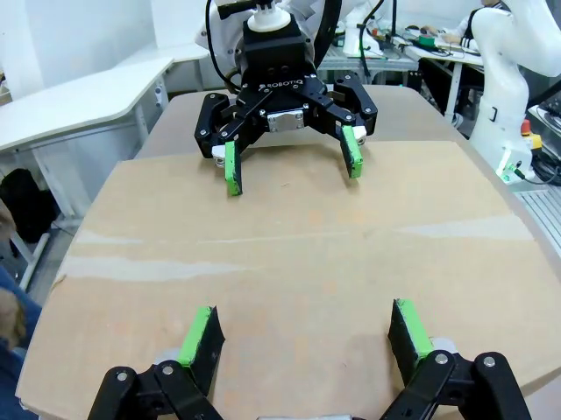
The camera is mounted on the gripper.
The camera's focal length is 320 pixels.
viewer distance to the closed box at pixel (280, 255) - 0.181 m
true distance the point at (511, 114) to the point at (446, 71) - 1.328 m
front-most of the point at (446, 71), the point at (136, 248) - the point at (136, 248)
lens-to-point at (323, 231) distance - 0.193 m
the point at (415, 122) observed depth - 0.557 m
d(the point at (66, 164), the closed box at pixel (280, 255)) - 1.627 m
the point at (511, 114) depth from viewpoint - 0.545 m
